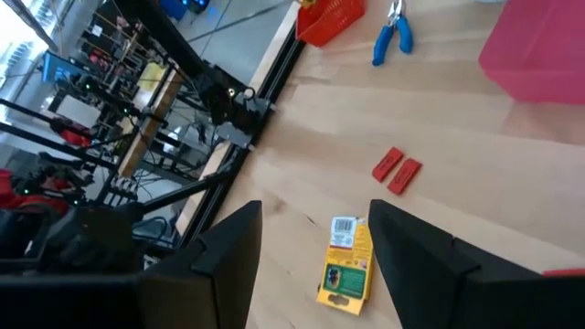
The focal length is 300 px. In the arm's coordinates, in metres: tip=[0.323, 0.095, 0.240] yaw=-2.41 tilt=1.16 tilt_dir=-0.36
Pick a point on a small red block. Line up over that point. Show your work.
Small red block: pixel (393, 156)
Where the gripper would land: (522, 297)
Offset right in the picture ≈ -0.079 m
Offset up in the picture ≈ 0.184 m
Picture right, in the arm's axes = (cos(yaw), sin(yaw)) = (cos(-2.41), sin(-2.41)) = (-0.744, -0.668)
Picture up, in the arm's axes = (-sin(yaw), cos(yaw)) = (0.668, -0.744)
Move = offset right × picture right + offset up × picture up = -0.079 × (-0.744, -0.668) + 0.184 × (0.668, -0.744) = (0.182, -0.084) m
Goal = tip + move = (0.323, 0.095) + (0.182, -0.084) = (0.505, 0.011) m
Length of the move = √(0.182² + (-0.084)²) = 0.200 m
Lined up before the move (within 0.02 m)? 0.200 ≥ 0.02, so no
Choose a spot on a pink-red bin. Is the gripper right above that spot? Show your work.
Pink-red bin: pixel (533, 53)
Where the gripper would land: (522, 297)
Offset right in the picture ≈ 0.100 m
Offset up in the picture ≈ 0.236 m
Picture right, in the arm's axes = (cos(yaw), sin(yaw)) = (cos(-2.41), sin(-2.41)) = (-0.744, -0.668)
Picture up, in the arm's axes = (-sin(yaw), cos(yaw)) = (0.668, -0.744)
Move = offset right × picture right + offset up × picture up = 0.100 × (-0.744, -0.668) + 0.236 × (0.668, -0.744) = (0.083, -0.242) m
Goal = tip + move = (0.323, 0.095) + (0.083, -0.242) = (0.406, -0.147) m
Length of the move = √(0.083² + (-0.242)²) = 0.256 m
Lined up (within 0.02 m)? 0.256 ≥ 0.02, so no
